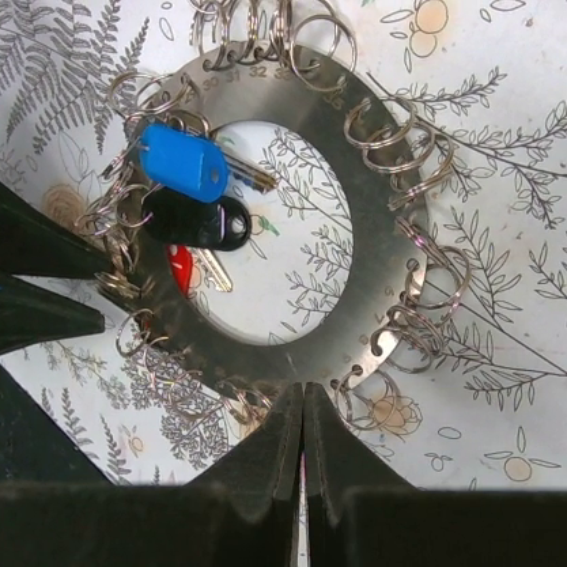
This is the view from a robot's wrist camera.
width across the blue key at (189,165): 2.0 centimetres
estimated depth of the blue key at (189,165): 19.3 centimetres
